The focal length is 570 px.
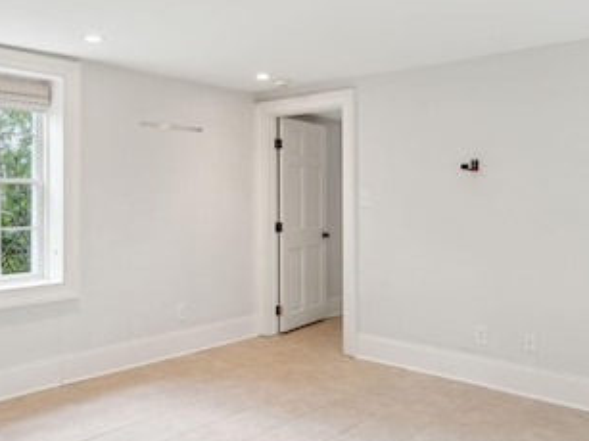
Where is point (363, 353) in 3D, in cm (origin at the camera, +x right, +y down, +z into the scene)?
(56, 109, 471)

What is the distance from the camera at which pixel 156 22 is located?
3133 mm

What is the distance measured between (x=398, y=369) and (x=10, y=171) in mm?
3207

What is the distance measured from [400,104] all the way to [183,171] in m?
1.86

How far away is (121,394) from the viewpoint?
3810 millimetres

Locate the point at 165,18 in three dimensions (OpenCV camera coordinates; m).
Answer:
(-0.71, -1.11, 3.07)

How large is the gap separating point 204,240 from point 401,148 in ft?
6.11

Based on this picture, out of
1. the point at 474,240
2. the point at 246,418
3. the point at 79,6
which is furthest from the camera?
the point at 474,240

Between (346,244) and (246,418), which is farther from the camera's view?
(346,244)

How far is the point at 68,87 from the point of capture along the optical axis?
3.92 meters

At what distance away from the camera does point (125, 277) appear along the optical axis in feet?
14.4

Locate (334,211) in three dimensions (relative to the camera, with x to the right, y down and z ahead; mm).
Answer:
(442, -101, 6402)

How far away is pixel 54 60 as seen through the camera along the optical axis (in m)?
3.84

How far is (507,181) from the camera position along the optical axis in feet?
13.0

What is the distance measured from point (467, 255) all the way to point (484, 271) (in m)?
0.16

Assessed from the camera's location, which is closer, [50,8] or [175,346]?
[50,8]

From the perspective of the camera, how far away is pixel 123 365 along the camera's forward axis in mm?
4356

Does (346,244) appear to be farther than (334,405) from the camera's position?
Yes

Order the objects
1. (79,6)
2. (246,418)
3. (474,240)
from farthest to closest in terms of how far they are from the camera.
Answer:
1. (474,240)
2. (246,418)
3. (79,6)

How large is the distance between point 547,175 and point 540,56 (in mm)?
783

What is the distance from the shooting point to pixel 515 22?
10.6ft

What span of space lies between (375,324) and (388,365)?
33cm

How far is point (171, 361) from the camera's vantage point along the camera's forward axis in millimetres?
4585
